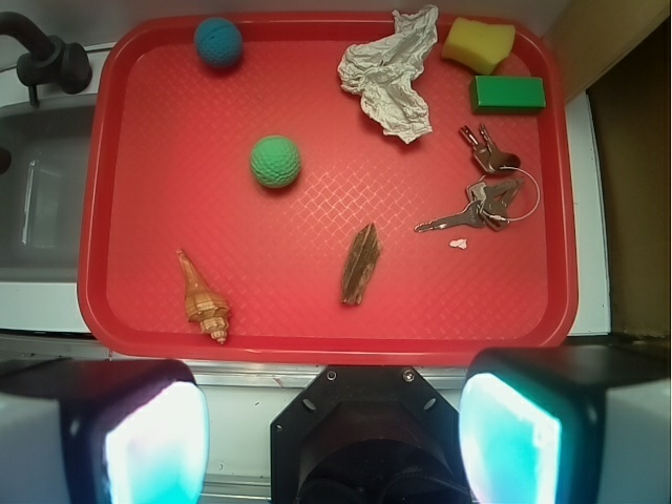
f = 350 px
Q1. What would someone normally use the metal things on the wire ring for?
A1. Opening locks

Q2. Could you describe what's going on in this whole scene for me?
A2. A red tray sits beside a grey sink and holds a scattering of small items: a blue ball, a green ball, a crumpled whitish sheet, a yellow sponge, a green block, a bunch of keys, a spiral seashell and a brown, leaf-like piece. Part of a dark gripper, with glowing bluish-white areas on both sides, shows along the bottom of the view.

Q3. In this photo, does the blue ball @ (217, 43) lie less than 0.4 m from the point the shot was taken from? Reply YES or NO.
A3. YES

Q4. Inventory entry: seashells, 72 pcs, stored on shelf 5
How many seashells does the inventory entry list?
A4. The entry lists 72 pcs of seashells.

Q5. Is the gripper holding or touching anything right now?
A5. Nothing that can be seen

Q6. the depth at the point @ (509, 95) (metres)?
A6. Approximately 0.303 m.

